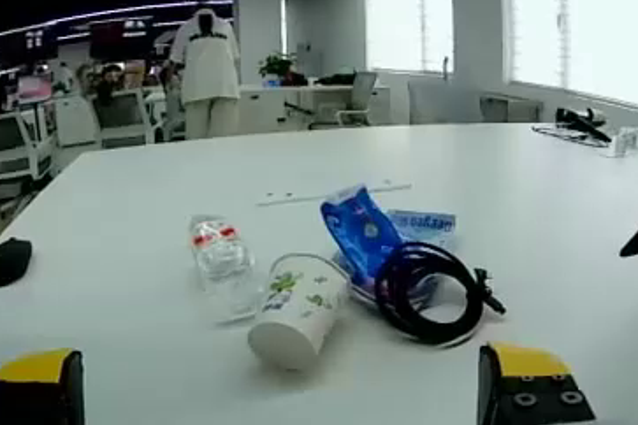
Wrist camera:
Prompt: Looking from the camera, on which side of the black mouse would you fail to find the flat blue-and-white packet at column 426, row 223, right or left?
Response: left

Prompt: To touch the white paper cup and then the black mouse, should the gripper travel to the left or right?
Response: left

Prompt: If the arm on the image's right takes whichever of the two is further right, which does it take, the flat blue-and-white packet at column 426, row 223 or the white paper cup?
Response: the flat blue-and-white packet

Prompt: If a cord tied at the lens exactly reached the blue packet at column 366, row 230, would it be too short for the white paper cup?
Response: no

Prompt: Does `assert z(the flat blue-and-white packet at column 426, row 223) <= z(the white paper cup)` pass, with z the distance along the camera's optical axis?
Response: no

